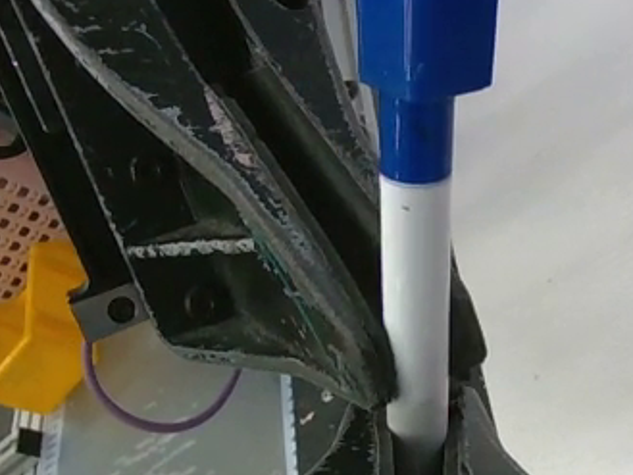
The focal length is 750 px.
Q1. Using depth, how far is the surface at (395, 8) from the surface at (25, 100) in centimetres? Just the number.
A1. 11.3

Q2. The surface at (570, 6) from the surface at (537, 281), distance in centimetres? Just the number.
A2. 20.4

Q3. Checking: how far is the surface at (79, 0) from the surface at (535, 16) in centimetres? Just the number.
A3. 45.3

Q4. Say how much deeper the surface at (25, 100) sits than the surface at (79, 0). Report lengths in centimetres. Just the number.
A4. 3.2

